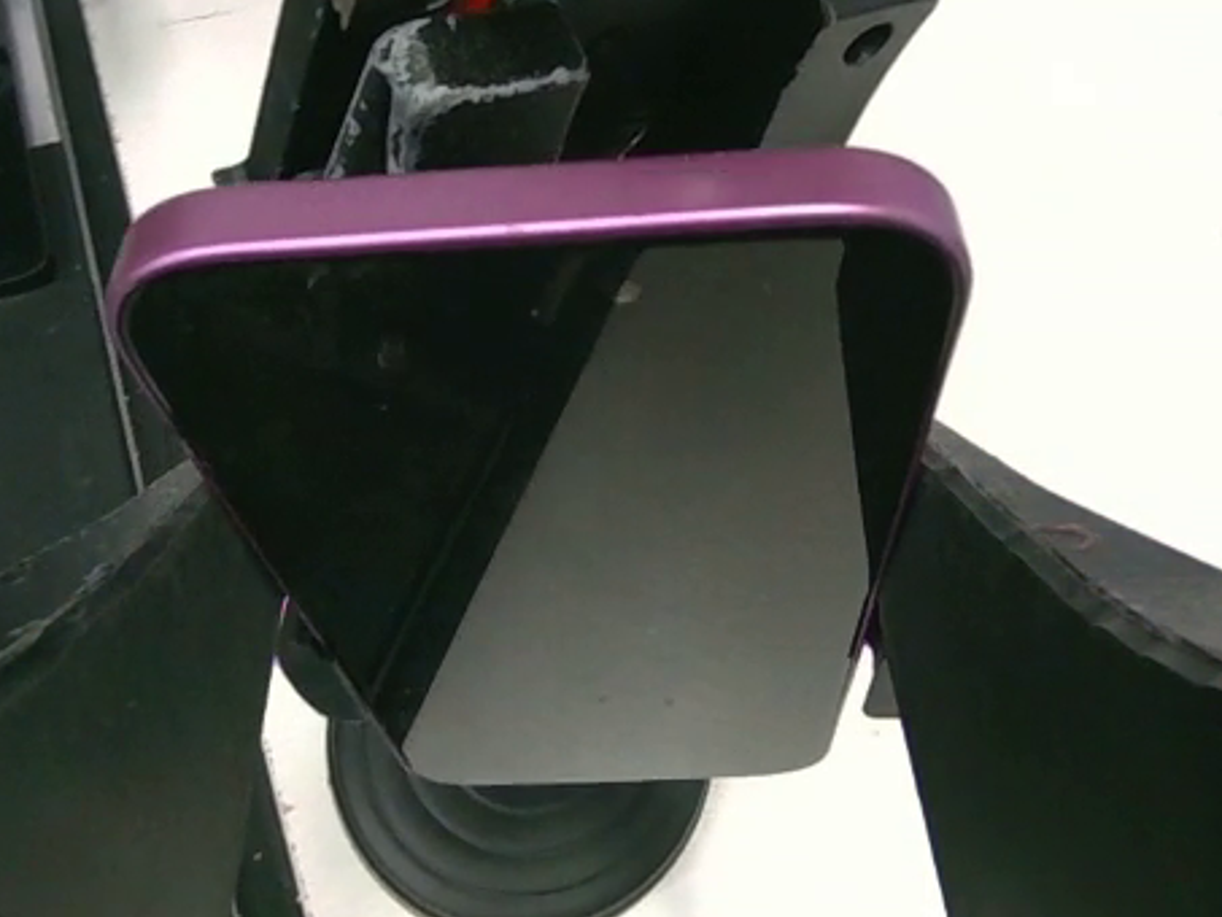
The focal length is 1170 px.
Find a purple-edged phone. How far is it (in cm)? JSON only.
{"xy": [629, 581], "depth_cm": 12.3}
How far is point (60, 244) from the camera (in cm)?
43.0
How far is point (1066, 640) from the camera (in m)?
0.096
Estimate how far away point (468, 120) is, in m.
0.135
